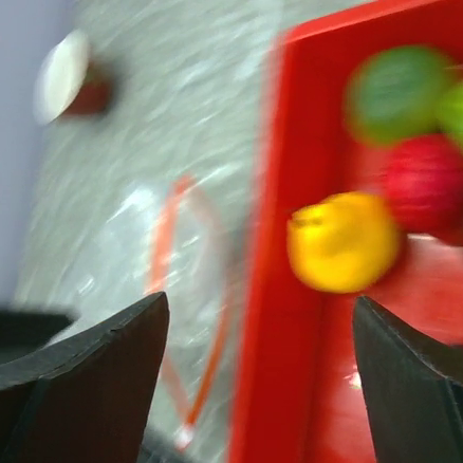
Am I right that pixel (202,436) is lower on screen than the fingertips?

Yes

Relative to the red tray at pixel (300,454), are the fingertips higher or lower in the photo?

Higher

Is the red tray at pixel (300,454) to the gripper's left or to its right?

Right

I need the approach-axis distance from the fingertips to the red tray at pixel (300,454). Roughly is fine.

1 centimeter

